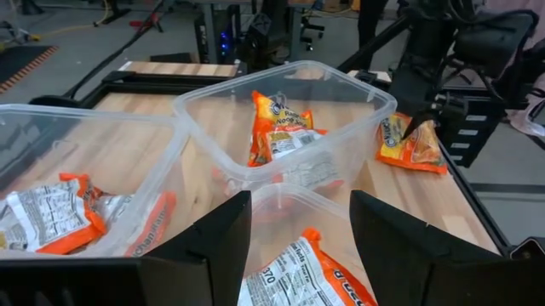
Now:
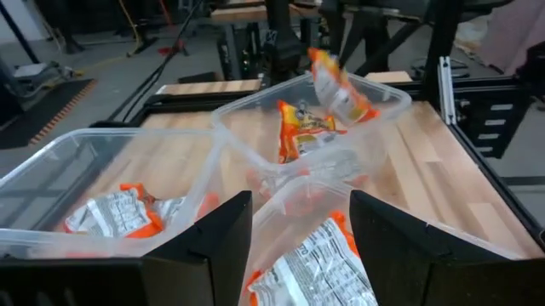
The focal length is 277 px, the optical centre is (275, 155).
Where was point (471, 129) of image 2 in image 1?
[445, 137]
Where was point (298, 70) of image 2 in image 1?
[276, 61]
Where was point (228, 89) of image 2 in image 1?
[201, 73]
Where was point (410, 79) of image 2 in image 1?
[391, 81]
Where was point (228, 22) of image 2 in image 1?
[209, 1]
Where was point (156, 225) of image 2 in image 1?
[96, 228]
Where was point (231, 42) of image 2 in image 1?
[209, 22]
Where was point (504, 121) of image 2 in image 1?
[476, 131]
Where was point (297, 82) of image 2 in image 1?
[276, 73]
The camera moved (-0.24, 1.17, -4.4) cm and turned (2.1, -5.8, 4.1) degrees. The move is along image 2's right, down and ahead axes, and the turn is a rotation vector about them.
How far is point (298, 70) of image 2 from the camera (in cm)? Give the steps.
Match in image 1: (276, 61)
Lens distortion: small
With the camera's turn undone = (276, 61) rotated by (-2.1, 5.8, -4.1) degrees = (298, 71)
Parallax in y = 71 − 70 = 1 px, too small to triangulate
Estimated depth ≈ 66.6 cm
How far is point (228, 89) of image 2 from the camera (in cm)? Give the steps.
Match in image 1: (201, 73)
Lens distortion: small
With the camera's turn undone = (201, 73) rotated by (-2.1, 5.8, -4.1) degrees = (226, 90)
Parallax in x = 226 − 228 = -2 px, too small to triangulate
Estimated depth ≈ 81.5 cm
